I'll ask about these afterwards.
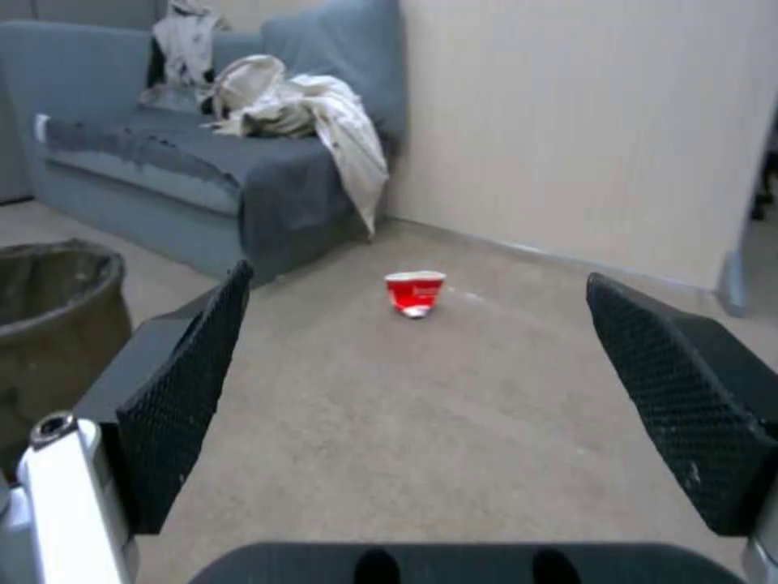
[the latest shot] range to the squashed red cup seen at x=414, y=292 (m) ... 1.038
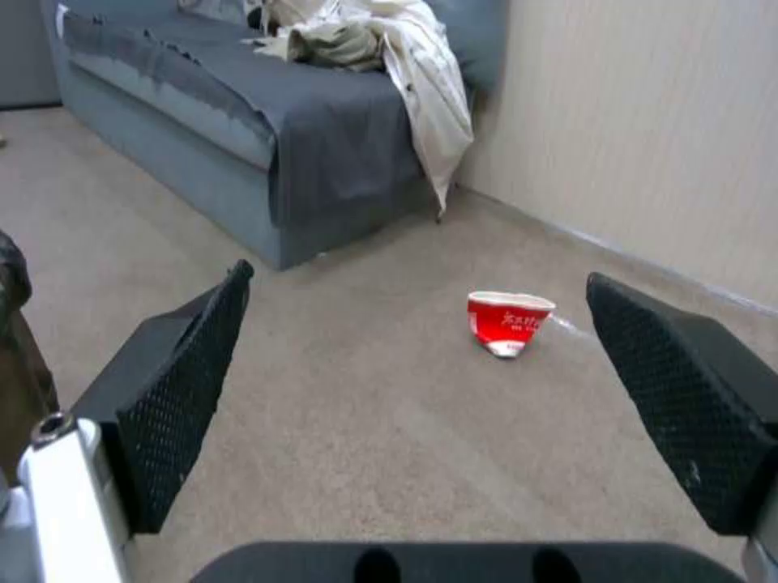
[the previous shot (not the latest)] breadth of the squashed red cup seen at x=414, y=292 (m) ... 0.128
